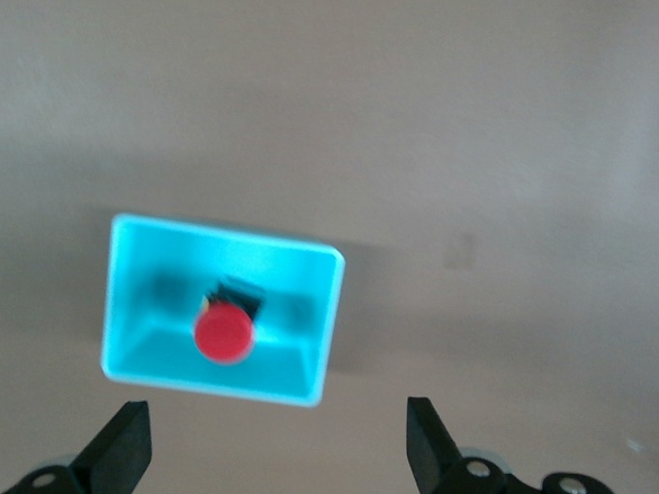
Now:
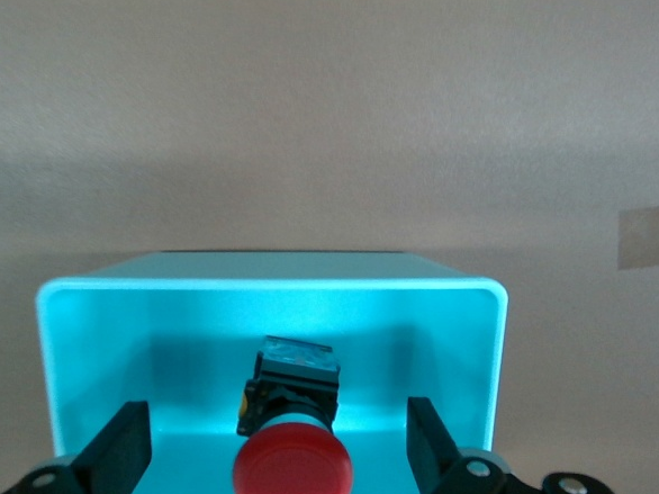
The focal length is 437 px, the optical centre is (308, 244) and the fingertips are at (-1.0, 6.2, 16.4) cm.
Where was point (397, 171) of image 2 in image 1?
[313, 184]
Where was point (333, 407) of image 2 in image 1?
[254, 314]
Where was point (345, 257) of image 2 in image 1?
[274, 231]
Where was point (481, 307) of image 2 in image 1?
[330, 266]
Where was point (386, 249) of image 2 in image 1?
[301, 231]
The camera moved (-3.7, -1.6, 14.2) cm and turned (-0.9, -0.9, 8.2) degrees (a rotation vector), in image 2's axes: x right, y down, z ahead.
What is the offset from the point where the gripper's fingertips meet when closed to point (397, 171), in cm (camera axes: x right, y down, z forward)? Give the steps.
In image 1: (313, 184)
Lens distortion: small
With the camera's turn undone = (313, 184) rotated by (0.9, 0.9, -8.2) degrees = (311, 176)
Disparity in x = 311 - 397 = -86 px
Pixels from centre = 311 - 308 = 3 px
Depth = (focal length * move right - pixels from centre * move ahead) / disparity = (437 * (-3.7) - 3 * 14.2) / (-86) = (-1616.9 - 42.6) / (-86) = -1659.5 / (-86) = 19.3 cm
Right of the camera = (x - centre x) * depth / focal length = (397 - 308) * 19.3 / 437 = 3.9 cm
Down from the camera = (y - centre y) * depth / focal length = (171 - 244) * 19.3 / 437 = -3.2 cm
From the fingertips = (right, down, depth) - fingertips = (3.9, -3.2, 19.3) - (-1.0, 6.2, 16.4) = (4.9, -9.4, 2.9) cm
Between the fingers? no
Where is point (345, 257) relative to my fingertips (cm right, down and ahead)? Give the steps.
In image 1: (274, 231)
Lens distortion: small
With the camera's turn undone = (274, 231) rotated by (0.9, 0.9, -8.2) degrees = (279, 229)
Disparity in x = 279 - 345 = -66 px
Pixels from centre = 279 - 308 = -29 px
Depth = (focal length * move right - pixels from centre * move ahead) / disparity = (437 * (-3.7) - (-29) * 14.2) / (-66) = (-1616.9 - (-411.8)) / (-66) = -1205.1 / (-66) = 18.3 cm
Right of the camera = (x - centre x) * depth / focal length = (345 - 308) * 18.3 / 437 = 1.5 cm
Down from the camera = (y - centre y) * depth / focal length = (257 - 244) * 18.3 / 437 = 0.5 cm
From the fingertips = (right, down, depth) - fingertips = (1.5, 0.5, 18.3) - (-1.0, 6.2, 16.4) = (2.5, -5.7, 1.9) cm
Between the fingers? no
